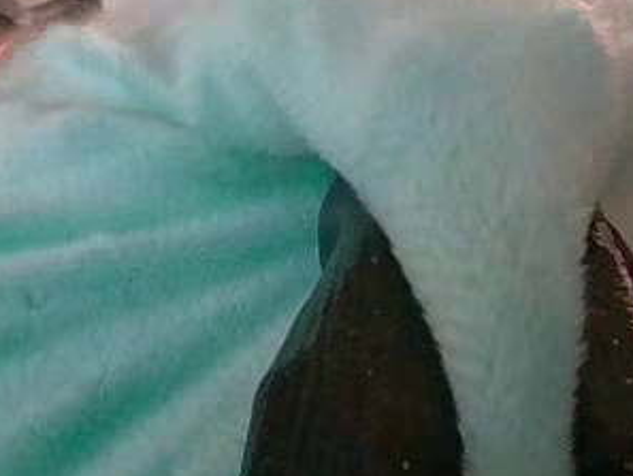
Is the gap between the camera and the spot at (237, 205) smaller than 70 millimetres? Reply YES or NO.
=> NO
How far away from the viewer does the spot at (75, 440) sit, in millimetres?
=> 103 millimetres
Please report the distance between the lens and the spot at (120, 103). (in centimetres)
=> 13.0 centimetres
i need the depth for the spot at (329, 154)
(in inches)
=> 3.1 inches
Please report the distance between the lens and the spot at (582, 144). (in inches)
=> 2.8 inches
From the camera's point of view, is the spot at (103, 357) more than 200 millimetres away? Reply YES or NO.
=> NO
